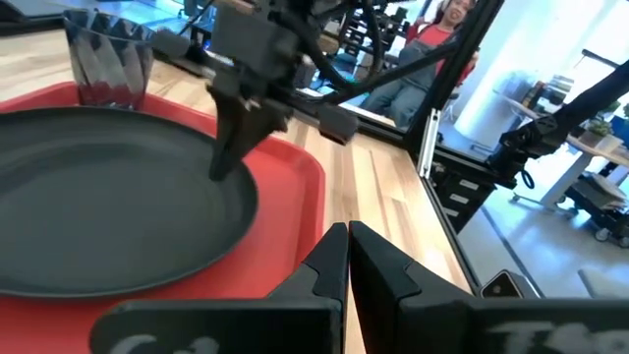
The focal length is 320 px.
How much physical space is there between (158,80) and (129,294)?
0.46 meters

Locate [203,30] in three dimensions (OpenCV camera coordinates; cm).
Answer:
(-88.3, -116.0, 245.5)

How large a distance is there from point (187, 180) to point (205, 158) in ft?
0.12

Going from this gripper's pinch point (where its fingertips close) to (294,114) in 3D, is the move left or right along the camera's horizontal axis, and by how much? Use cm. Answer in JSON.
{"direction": "left", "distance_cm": 3.0}

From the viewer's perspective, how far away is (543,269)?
2233mm

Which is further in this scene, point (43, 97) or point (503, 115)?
point (503, 115)

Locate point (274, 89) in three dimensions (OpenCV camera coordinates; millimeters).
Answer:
(-35, -75, 262)

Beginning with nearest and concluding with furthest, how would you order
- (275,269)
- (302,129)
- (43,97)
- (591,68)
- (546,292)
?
(275,269)
(43,97)
(302,129)
(546,292)
(591,68)

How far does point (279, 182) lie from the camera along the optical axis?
42.6 centimetres

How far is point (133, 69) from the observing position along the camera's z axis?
0.37 m

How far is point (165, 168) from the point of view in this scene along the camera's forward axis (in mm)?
346

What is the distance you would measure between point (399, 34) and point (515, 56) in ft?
7.83

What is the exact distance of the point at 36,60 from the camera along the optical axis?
1.512 ft

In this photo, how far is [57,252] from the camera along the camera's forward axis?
0.730ft

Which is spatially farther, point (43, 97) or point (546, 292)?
point (546, 292)

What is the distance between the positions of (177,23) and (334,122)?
150.83 inches

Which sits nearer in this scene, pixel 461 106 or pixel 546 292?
pixel 546 292

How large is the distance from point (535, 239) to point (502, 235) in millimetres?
379

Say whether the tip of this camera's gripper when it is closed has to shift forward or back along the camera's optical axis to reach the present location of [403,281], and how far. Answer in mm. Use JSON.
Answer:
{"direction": "back", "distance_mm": 45}

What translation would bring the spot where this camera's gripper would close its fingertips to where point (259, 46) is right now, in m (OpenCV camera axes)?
(-0.048, -0.107, 0.099)

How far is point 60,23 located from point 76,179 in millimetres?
475

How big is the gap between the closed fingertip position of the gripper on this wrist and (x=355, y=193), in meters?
0.37

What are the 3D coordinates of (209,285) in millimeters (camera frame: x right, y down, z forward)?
(-89, 87, 263)

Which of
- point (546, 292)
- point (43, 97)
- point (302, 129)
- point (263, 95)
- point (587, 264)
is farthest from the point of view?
point (587, 264)

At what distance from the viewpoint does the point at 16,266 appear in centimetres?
20.2

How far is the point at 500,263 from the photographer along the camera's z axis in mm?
2116

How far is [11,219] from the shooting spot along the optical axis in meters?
0.24
